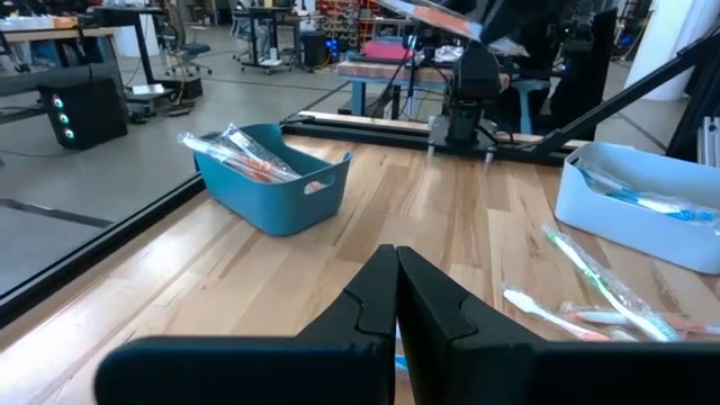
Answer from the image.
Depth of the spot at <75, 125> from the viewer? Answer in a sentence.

The spot at <75, 125> appears at a camera distance of 2.893 m.

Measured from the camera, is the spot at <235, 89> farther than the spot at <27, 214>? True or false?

true

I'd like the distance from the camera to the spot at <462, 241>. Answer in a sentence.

The camera is separated from the spot at <462, 241> by 0.443 m.

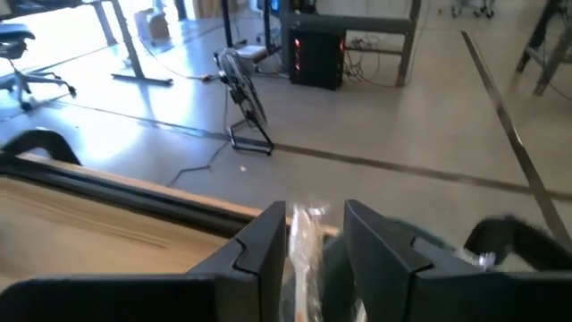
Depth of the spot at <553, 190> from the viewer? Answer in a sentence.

The spot at <553, 190> appears at a camera distance of 1.563 m.

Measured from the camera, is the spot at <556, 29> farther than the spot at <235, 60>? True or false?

true

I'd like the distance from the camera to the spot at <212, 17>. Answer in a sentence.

The camera is separated from the spot at <212, 17> by 4.950 m.

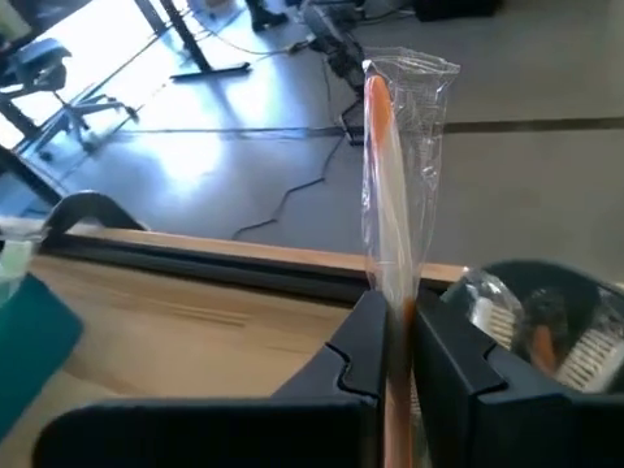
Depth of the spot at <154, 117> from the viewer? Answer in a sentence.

The spot at <154, 117> appears at a camera distance of 2.951 m.

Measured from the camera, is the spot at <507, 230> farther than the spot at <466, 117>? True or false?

false

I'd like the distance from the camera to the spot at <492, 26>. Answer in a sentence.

The camera is separated from the spot at <492, 26> by 2.148 m.

